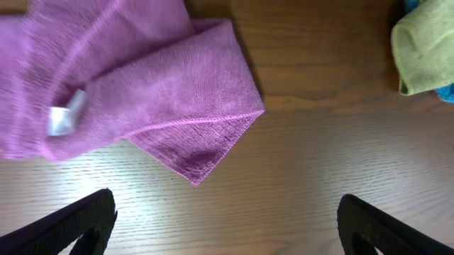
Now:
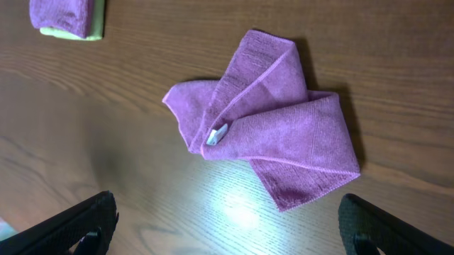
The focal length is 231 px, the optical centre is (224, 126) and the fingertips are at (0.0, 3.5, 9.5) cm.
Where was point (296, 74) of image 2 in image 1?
out of view
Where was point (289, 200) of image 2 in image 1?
[201, 167]
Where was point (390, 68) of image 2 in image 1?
out of view
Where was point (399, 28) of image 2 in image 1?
out of view
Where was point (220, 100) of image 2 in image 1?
[45, 54]
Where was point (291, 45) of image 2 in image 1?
out of view
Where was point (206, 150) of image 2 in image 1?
[55, 146]
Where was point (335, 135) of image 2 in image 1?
[239, 72]
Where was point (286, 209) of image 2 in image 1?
[201, 178]
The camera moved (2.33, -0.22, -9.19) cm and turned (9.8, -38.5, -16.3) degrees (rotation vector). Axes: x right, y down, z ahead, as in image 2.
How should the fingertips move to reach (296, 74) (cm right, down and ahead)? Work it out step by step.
Match in image 1: out of view, so can't triangulate
Depth by eye ≈ 25.4 cm
Right of the camera = (x - centre x) * depth / focal length = (296 - 224) * 25.4 / 231 = 7.9 cm
Down from the camera = (y - centre y) * depth / focal length = (74 - 126) * 25.4 / 231 = -5.7 cm
Offset = (right, down, depth) - fingertips = (7.9, -5.7, 25.4) - (0.0, 3.5, 9.5) = (7.9, -9.2, 15.9) cm
Between the fingers? no
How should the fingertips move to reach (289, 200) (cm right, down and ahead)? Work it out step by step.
Match in image 1: (201, 167)
Lens distortion: small
With the camera's turn undone = (201, 167) rotated by (-9.8, 38.5, 16.3) degrees = (353, 237)
Shift in x = 353 - 289 = 64 px
Pixels from centre = 353 - 224 = 129 px
Depth = (focal length * move right - pixels from centre * move ahead) / shift = (231 * 2.33 - 129 * (-9.19)) / 64 = (538.23 - (-1185.51)) / 64 = 1723.74 / 64 = 26.9 cm
Right of the camera = (x - centre x) * depth / focal length = (289 - 224) * 26.9 / 231 = 7.6 cm
Down from the camera = (y - centre y) * depth / focal length = (200 - 126) * 26.9 / 231 = 8.6 cm
Offset = (right, down, depth) - fingertips = (7.6, 8.6, 26.9) - (0.0, 3.5, 9.5) = (7.6, 5.1, 17.4) cm
Between the fingers? no
